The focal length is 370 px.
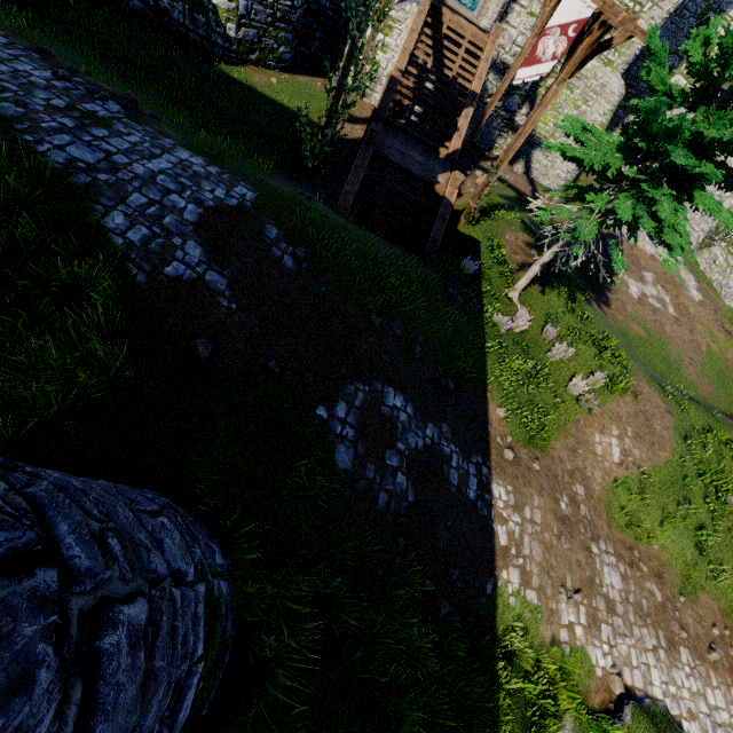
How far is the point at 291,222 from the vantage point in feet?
25.3

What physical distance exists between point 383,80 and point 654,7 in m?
13.5

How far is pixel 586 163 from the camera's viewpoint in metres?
9.59

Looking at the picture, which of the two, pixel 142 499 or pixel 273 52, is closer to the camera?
pixel 142 499

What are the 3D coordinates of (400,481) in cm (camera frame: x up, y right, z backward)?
(-220, 65, -701)

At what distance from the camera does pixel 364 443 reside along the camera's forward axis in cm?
675

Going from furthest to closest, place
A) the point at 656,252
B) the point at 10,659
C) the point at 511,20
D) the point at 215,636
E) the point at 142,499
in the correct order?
the point at 656,252, the point at 511,20, the point at 215,636, the point at 142,499, the point at 10,659

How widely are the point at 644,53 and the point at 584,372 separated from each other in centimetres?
2726

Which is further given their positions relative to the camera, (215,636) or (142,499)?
(215,636)

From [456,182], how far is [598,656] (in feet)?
42.9

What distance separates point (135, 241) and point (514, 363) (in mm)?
10063

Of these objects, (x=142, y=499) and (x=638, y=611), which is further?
(x=638, y=611)

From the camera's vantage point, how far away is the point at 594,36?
9484 mm

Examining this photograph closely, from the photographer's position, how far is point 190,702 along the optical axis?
287 centimetres

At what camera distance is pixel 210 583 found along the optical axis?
3.50m

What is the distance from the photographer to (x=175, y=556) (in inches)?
111

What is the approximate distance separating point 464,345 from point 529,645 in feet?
21.9

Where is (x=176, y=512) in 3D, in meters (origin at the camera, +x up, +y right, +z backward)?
(-1.53, -1.98, -3.83)

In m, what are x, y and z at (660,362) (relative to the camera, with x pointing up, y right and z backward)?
(0.19, 13.99, -17.45)

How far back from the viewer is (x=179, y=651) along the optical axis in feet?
8.38

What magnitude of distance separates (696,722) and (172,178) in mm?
16024

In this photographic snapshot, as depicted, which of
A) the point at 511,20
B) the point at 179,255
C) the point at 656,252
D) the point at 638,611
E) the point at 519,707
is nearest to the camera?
the point at 179,255

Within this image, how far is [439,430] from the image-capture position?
834cm
